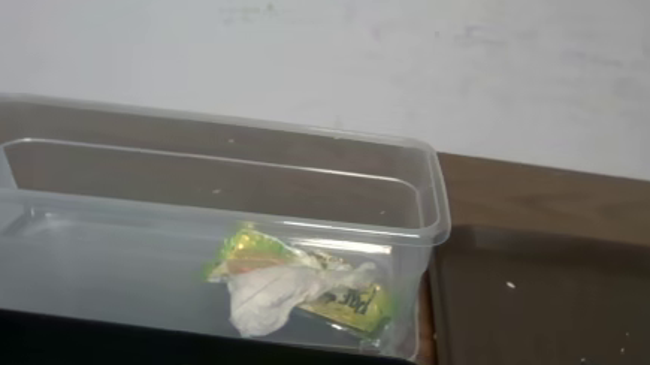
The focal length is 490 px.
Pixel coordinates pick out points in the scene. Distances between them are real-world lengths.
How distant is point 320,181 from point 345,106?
0.226 metres

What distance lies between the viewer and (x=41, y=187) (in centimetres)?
42.3

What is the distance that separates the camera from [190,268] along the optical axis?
0.958 ft

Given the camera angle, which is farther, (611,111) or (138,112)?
(611,111)

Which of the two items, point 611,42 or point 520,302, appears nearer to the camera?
point 520,302

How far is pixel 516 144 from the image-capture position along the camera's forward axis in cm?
58.9

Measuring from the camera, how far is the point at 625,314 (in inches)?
13.68

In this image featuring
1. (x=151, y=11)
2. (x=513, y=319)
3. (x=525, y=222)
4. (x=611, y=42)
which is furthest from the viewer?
(x=151, y=11)

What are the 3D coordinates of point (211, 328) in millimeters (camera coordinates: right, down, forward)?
(-71, 93, 313)

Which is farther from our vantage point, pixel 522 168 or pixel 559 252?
pixel 522 168

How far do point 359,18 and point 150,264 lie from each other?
0.373 metres

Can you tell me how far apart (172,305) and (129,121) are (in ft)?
0.528

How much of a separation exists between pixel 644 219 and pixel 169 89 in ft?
1.876

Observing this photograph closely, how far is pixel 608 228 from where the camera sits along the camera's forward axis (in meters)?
0.466

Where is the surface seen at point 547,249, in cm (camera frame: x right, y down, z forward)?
(20.1, 5.9, 41.5)

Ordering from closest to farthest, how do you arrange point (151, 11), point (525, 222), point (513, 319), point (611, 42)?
1. point (513, 319)
2. point (525, 222)
3. point (611, 42)
4. point (151, 11)

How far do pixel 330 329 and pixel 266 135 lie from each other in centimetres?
16.0

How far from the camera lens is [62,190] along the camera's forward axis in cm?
42.8

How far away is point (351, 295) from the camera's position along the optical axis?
306mm

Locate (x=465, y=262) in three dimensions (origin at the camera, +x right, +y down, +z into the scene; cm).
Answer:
(11.9, 6.7, 39.6)

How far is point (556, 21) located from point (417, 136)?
0.202 metres

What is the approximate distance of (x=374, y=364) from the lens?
258 mm

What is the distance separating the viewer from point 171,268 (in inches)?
11.56
